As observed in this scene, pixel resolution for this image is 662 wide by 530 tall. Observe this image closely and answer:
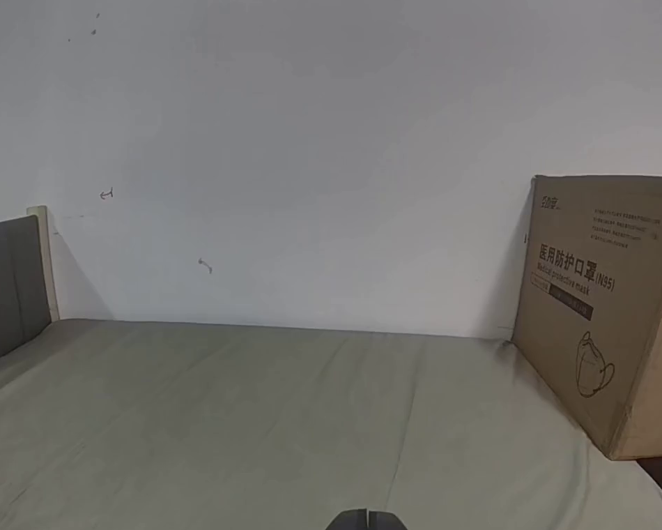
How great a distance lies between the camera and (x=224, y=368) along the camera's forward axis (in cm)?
83.5

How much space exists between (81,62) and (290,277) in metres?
0.995

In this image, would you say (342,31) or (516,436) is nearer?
(516,436)

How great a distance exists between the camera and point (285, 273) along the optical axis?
3.690ft

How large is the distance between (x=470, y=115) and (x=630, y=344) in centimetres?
73.2

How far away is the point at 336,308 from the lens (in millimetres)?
1134

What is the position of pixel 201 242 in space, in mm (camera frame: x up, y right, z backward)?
(75, -373, -1123)

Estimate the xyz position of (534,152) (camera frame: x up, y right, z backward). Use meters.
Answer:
(0.343, 0.560, -1.014)

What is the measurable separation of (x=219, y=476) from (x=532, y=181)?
1.058 metres

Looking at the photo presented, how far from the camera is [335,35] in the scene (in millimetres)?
997

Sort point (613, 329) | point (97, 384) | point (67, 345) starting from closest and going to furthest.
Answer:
point (613, 329)
point (97, 384)
point (67, 345)

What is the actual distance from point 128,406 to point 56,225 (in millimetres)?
830

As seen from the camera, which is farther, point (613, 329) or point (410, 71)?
point (410, 71)

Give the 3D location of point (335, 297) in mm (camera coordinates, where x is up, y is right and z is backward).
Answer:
(-91, 13, -1128)

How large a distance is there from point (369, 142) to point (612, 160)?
2.402 feet

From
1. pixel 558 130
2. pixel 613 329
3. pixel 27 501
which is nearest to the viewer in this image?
pixel 27 501

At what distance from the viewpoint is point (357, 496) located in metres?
0.455

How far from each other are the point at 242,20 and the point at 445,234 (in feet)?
2.760

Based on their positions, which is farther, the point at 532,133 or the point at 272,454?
the point at 532,133

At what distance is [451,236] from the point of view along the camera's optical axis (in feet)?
3.539

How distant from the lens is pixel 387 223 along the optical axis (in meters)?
1.084

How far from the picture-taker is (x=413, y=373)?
0.840m

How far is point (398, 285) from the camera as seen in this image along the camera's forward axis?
3.648 feet
